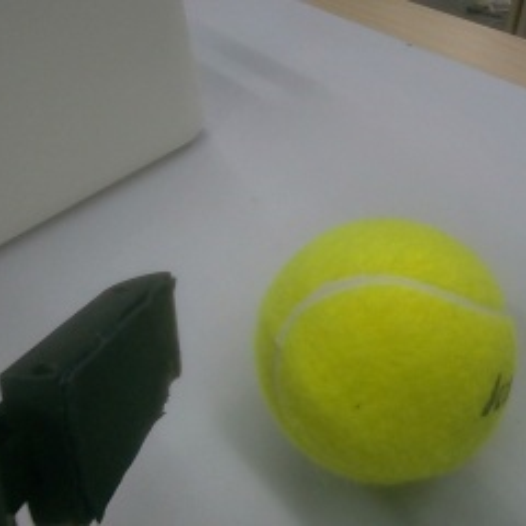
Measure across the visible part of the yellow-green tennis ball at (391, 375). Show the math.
True size ≈ 6.1 cm
Edges: (353, 222), (417, 479)
Size in the image = √((417 − 353)² + (479 − 222)²) = 265 px
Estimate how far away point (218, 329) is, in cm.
17.1
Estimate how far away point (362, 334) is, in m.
0.099
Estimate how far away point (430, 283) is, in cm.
10.2
